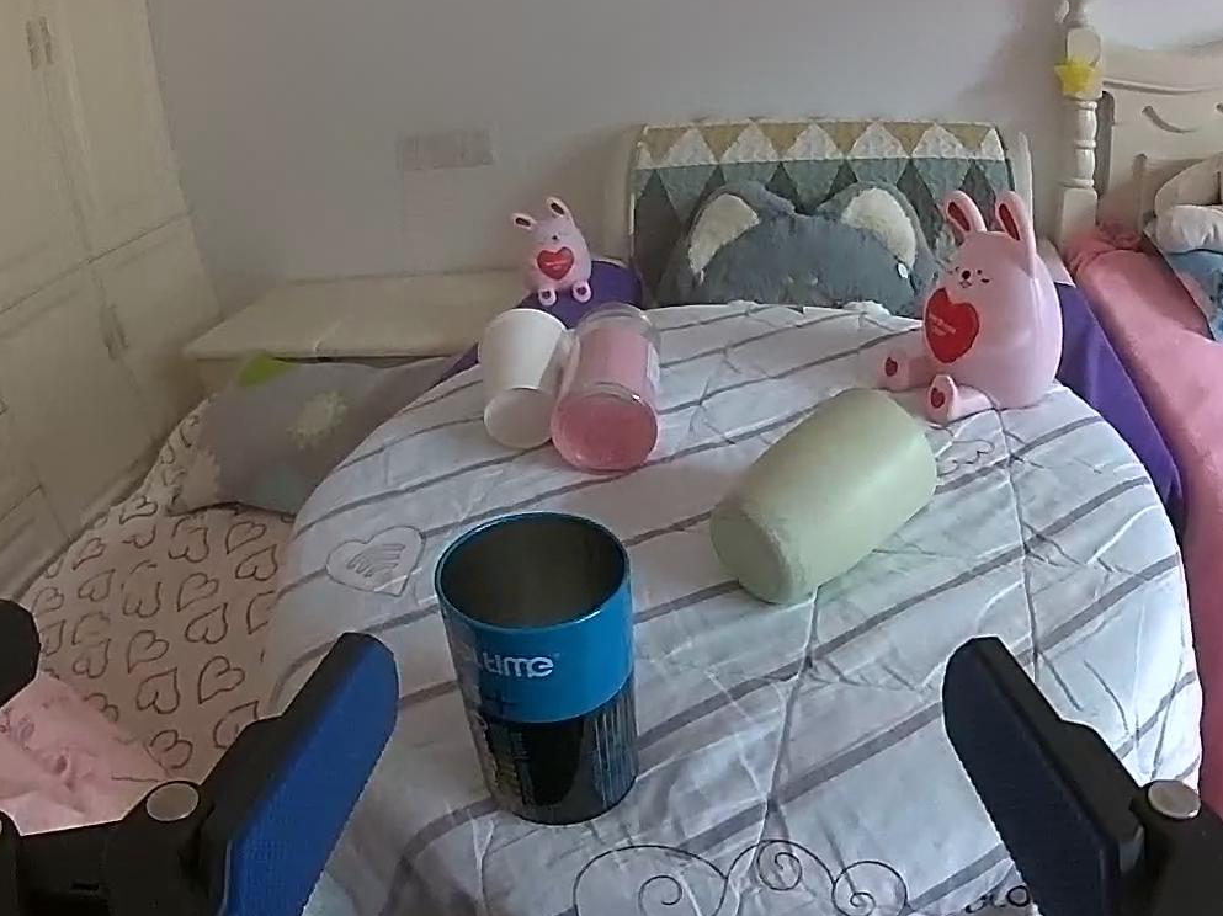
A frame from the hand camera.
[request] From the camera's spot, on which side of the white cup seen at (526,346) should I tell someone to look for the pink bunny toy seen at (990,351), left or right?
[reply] Right
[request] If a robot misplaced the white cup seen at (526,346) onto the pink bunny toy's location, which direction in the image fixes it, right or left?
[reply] Left
